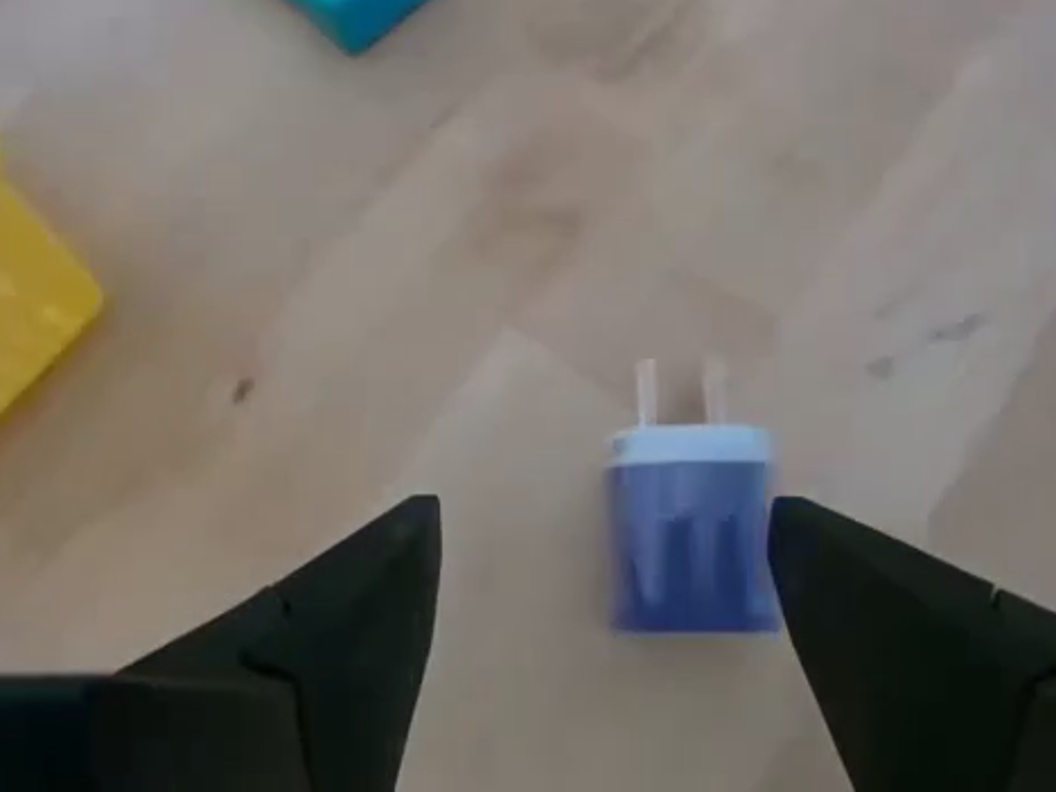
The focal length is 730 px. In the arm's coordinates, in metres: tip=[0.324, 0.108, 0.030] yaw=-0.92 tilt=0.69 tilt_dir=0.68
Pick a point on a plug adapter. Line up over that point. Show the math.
Plug adapter: at (696, 529)
Spot straight below the gripper: (594, 551)
Offset right in the image ≈ 0.015 m
Offset up in the image ≈ 0.000 m
Image right, in the arm's axes = (cos(yaw), sin(yaw)) = (cos(-0.92), sin(-0.92)) = (0.606, -0.796)
Image up, in the arm's axes = (-sin(yaw), cos(yaw)) = (0.796, 0.606)
Move = offset right · image right + offset up · image up = 0.015 · (0.606, -0.796) + 0.000 · (0.796, 0.606) = (0.009, -0.012) m
New position = tip + move = (0.324, 0.108) + (0.009, -0.012) = (0.333, 0.096) m
Length of the move = √(0.009² + (-0.012)²) = 0.015 m
Lined up to begin with (within 0.02 m)? 0.015 < 0.02, so yes
